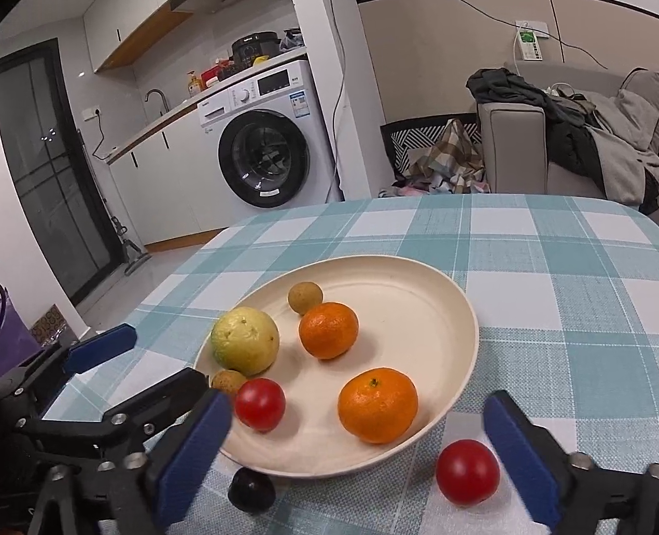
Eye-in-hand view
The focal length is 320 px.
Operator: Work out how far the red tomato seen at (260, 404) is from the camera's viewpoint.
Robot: 16 cm
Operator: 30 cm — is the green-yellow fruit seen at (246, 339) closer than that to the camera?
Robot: yes
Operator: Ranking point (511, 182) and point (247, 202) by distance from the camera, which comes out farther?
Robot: point (247, 202)
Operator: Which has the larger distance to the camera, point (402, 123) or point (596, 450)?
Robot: point (402, 123)
